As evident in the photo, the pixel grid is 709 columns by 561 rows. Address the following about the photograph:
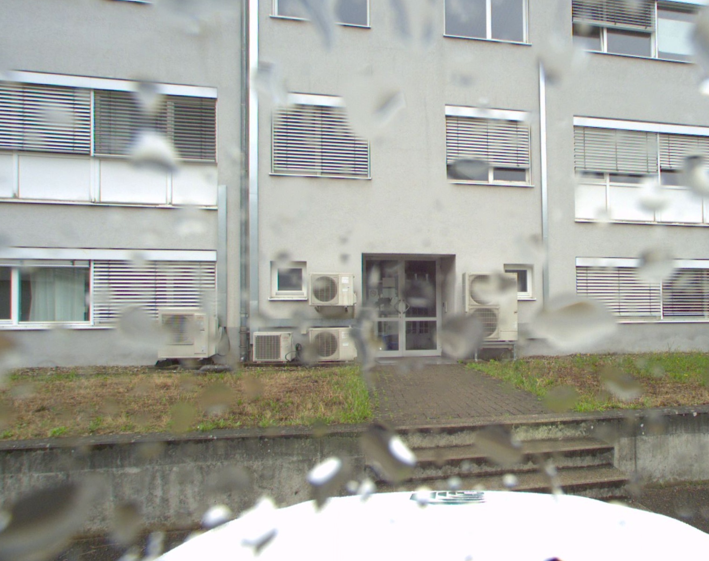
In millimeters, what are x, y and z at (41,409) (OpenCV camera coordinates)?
(-2900, 1235, 4894)

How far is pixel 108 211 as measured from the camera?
368 inches

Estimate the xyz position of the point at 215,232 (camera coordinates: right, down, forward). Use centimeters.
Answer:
(-249, -84, 930)

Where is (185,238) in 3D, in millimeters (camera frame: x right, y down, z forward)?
(-3005, -731, 9284)

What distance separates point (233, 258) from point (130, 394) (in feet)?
12.7

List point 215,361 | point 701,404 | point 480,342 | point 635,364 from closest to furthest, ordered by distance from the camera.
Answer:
point 701,404, point 635,364, point 480,342, point 215,361

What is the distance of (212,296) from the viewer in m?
10.2

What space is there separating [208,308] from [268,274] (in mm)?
1250

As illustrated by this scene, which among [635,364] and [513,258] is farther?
[513,258]

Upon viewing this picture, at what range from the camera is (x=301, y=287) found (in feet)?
30.9

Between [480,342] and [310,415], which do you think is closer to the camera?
[310,415]

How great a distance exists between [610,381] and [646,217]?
5904 mm

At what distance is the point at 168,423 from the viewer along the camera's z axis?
4125 millimetres

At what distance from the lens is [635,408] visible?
3761 millimetres

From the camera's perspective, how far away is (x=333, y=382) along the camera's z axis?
623 cm

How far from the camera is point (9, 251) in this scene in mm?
9328

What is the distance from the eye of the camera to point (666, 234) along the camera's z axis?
9256mm

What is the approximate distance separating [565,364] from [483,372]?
67.5 inches

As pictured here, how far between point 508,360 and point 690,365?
302 centimetres

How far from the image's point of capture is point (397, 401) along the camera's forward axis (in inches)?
181

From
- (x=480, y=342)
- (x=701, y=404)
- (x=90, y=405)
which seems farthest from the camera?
(x=480, y=342)

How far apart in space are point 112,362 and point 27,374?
3.74 ft

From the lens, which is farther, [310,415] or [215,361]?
[215,361]
